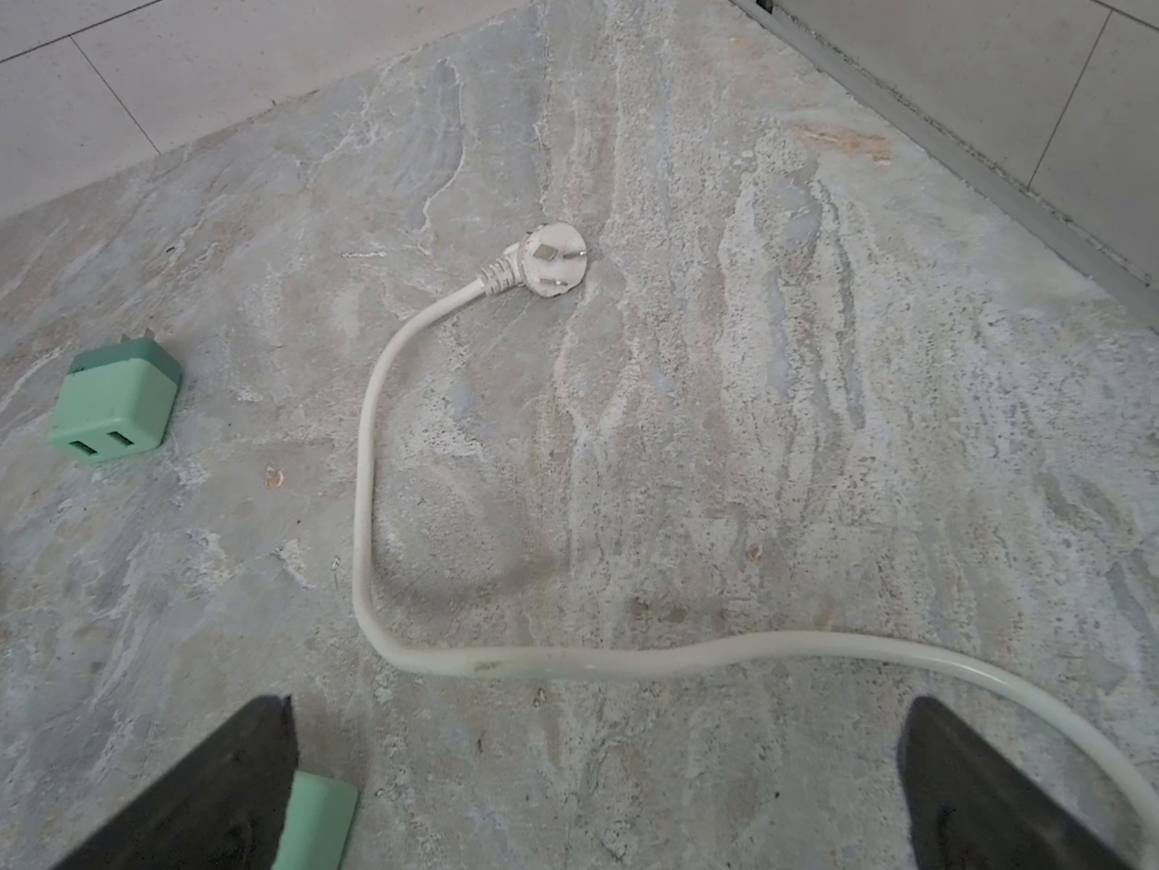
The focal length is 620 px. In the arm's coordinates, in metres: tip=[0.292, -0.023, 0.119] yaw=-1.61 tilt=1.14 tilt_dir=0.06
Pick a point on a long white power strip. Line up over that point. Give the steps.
Long white power strip: at (541, 265)
Going straight down, the gripper lands at: (652, 814)
Error right in the picture ~ -0.034 m
Error up in the picture ~ 0.196 m
Picture right, in the arm's axes = (cos(yaw), sin(yaw)) = (cos(-1.61), sin(-1.61)) = (-0.039, -0.999)
Picture up, in the arm's axes = (-sin(yaw), cos(yaw)) = (0.999, -0.039)
Move = error right * picture right + error up * picture up = -0.034 * (-0.039, -0.999) + 0.196 * (0.999, -0.039) = (0.197, 0.026) m
New position = tip + move = (0.292, -0.023) + (0.197, 0.026) = (0.489, 0.003) m
Distance to move = sqrt(0.197**2 + 0.026**2) = 0.199 m
Lined up already (within 0.02 m)? 0.199 >= 0.02, so no
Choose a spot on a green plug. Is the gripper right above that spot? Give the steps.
Green plug: at (124, 380)
Going straight down, the gripper lands at: (652, 814)
Error right in the picture ~ -0.226 m
Error up in the picture ~ 0.158 m
Picture right, in the arm's axes = (cos(yaw), sin(yaw)) = (cos(-1.61), sin(-1.61)) = (-0.039, -0.999)
Picture up, in the arm's axes = (-sin(yaw), cos(yaw)) = (0.999, -0.039)
Move = error right * picture right + error up * picture up = -0.226 * (-0.039, -0.999) + 0.158 * (0.999, -0.039) = (0.167, 0.220) m
New position = tip + move = (0.292, -0.023) + (0.167, 0.220) = (0.459, 0.197) m
Distance to move = sqrt(0.167**2 + 0.220**2) = 0.276 m
Lined up (within 0.02 m)? 0.276 >= 0.02, so no
